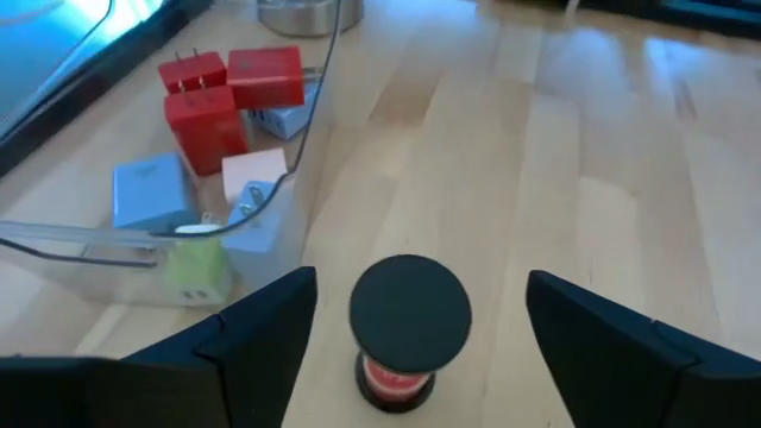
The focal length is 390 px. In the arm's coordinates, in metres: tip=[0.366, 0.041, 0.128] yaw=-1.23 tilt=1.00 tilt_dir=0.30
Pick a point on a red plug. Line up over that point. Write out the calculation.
Red plug: at (192, 73)
Going straight down, the gripper lands at: (405, 331)
Gap right in the picture ≈ -0.147 m
Gap up in the picture ≈ 0.204 m
Picture right, in the arm's axes = (cos(yaw), sin(yaw)) = (cos(-1.23), sin(-1.23)) = (0.334, -0.942)
Picture up, in the arm's axes = (-sin(yaw), cos(yaw)) = (0.942, 0.334)
Move = gap right · picture right + gap up · picture up = -0.147 · (0.334, -0.942) + 0.204 · (0.942, 0.334) = (0.143, 0.207) m
Target = tip + move = (0.366, 0.041) + (0.143, 0.207) = (0.509, 0.248) m
Distance to move = √(0.143² + 0.207²) = 0.252 m
Lined up before moving (within 0.02 m)? 0.252 ≥ 0.02, so no
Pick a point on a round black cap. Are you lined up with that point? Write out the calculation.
Round black cap: at (410, 303)
Going straight down, the gripper lands at: (405, 331)
Gap right in the picture ≈ 0.002 m
Gap up in the picture ≈ 0.010 m
Picture right, in the arm's axes = (cos(yaw), sin(yaw)) = (cos(-1.23), sin(-1.23)) = (0.334, -0.942)
Picture up, in the arm's axes = (-sin(yaw), cos(yaw)) = (0.942, 0.334)
Move = gap right · picture right + gap up · picture up = 0.002 · (0.334, -0.942) + 0.010 · (0.942, 0.334) = (0.010, 0.001) m
Target = tip + move = (0.366, 0.041) + (0.010, 0.001) = (0.376, 0.042) m
Distance to move = √(0.010² + 0.001²) = 0.010 m
Lined up (within 0.02 m)? 0.010 < 0.02, so yes
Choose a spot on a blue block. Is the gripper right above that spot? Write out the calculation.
Blue block: at (155, 201)
Going straight down, the gripper lands at: (405, 331)
Gap right in the picture ≈ -0.152 m
Gap up in the picture ≈ 0.107 m
Picture right, in the arm's axes = (cos(yaw), sin(yaw)) = (cos(-1.23), sin(-1.23)) = (0.334, -0.942)
Picture up, in the arm's axes = (-sin(yaw), cos(yaw)) = (0.942, 0.334)
Move = gap right · picture right + gap up · picture up = -0.152 · (0.334, -0.942) + 0.107 · (0.942, 0.334) = (0.050, 0.179) m
Target = tip + move = (0.366, 0.041) + (0.050, 0.179) = (0.416, 0.220) m
Distance to move = √(0.050² + 0.179²) = 0.186 m
Lined up (within 0.02 m)? 0.186 ≥ 0.02, so no
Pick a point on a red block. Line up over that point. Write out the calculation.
Red block: at (205, 123)
Going straight down, the gripper lands at: (405, 331)
Gap right in the picture ≈ -0.129 m
Gap up in the picture ≈ 0.161 m
Picture right, in the arm's axes = (cos(yaw), sin(yaw)) = (cos(-1.23), sin(-1.23)) = (0.334, -0.942)
Picture up, in the arm's axes = (-sin(yaw), cos(yaw)) = (0.942, 0.334)
Move = gap right · picture right + gap up · picture up = -0.129 · (0.334, -0.942) + 0.161 · (0.942, 0.334) = (0.109, 0.175) m
Target = tip + move = (0.366, 0.041) + (0.109, 0.175) = (0.475, 0.216) m
Distance to move = √(0.109² + 0.175²) = 0.206 m
Lined up before moving (within 0.02 m)? 0.206 ≥ 0.02, so no
